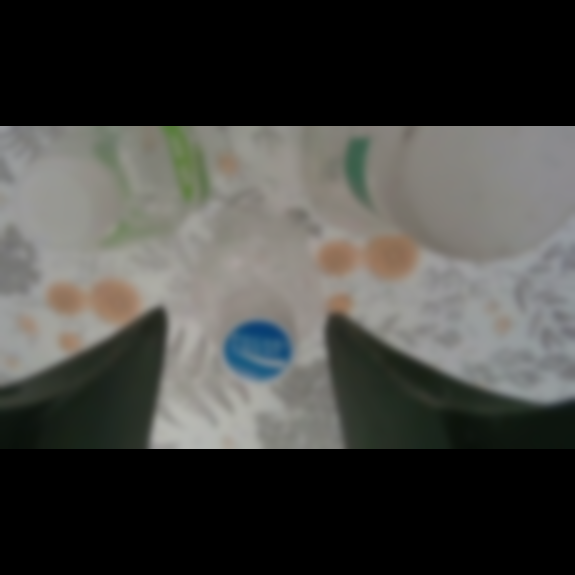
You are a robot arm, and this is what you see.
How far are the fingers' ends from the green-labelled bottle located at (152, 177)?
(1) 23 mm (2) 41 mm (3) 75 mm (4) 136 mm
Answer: 3
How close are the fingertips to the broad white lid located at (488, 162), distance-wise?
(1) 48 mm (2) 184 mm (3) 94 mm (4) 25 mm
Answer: 3
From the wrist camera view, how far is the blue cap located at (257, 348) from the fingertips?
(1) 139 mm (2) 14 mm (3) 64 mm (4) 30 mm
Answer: 2
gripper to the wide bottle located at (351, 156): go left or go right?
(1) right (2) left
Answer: 1
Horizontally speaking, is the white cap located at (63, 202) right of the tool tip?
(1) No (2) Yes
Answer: 1
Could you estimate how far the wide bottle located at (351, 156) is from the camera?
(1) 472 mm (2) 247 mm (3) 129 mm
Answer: 3
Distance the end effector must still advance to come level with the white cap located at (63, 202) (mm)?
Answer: 19 mm
